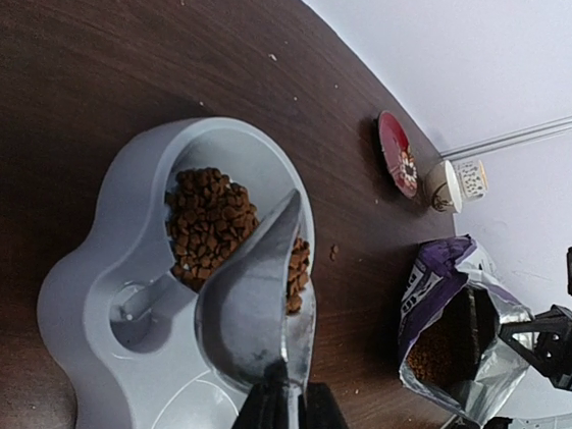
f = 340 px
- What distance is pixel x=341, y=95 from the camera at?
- Depth: 48.2 cm.
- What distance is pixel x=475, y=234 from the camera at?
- Looks like 89.7 cm.
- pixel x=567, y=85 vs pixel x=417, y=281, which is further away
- Pixel x=567, y=85, I'd say.
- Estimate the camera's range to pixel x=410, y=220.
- The depth is 59.3 cm.
